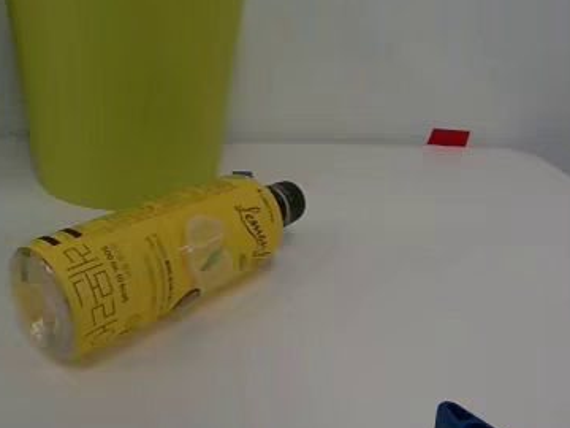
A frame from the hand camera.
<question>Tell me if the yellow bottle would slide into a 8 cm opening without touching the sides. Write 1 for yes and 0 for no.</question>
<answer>1</answer>
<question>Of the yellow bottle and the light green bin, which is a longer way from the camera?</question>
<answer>the light green bin</answer>
